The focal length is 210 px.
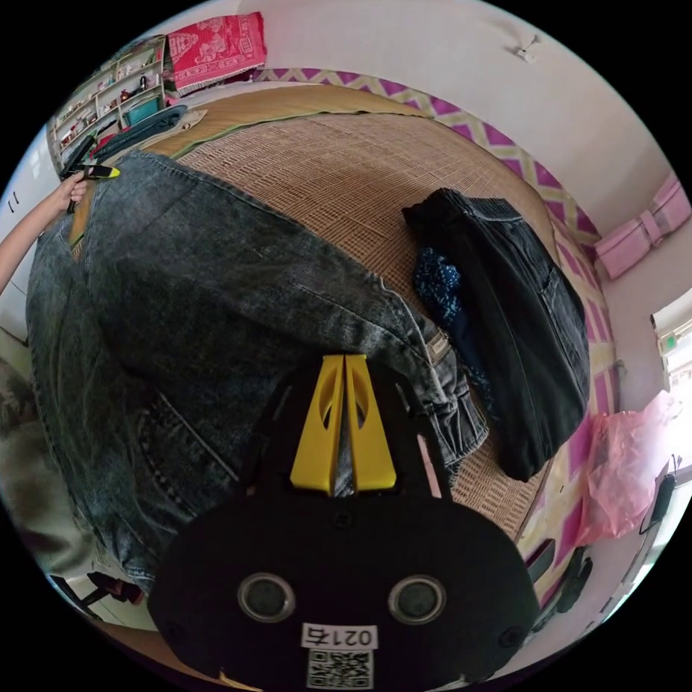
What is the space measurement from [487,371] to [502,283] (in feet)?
0.35

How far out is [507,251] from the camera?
21.6 cm

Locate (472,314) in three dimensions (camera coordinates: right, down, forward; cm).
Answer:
(14.6, -3.8, 22.1)

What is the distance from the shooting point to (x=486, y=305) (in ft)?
0.69

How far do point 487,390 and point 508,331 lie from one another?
0.241 feet

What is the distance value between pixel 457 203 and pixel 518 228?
0.17 metres

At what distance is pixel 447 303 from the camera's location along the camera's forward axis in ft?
0.74

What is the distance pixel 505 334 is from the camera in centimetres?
20.3

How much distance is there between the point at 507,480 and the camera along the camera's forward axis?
208mm

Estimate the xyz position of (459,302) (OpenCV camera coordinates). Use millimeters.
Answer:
(132, -52, 226)

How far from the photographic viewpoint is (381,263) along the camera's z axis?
0.890 ft

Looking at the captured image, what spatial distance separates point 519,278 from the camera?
0.654ft

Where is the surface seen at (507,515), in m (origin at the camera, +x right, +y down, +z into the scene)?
(0.236, 0.243, 0.192)

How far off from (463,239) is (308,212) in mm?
219

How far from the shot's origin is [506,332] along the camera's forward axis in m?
0.20

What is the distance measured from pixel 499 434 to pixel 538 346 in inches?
4.84

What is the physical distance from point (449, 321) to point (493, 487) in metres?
0.23

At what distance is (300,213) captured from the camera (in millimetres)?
277
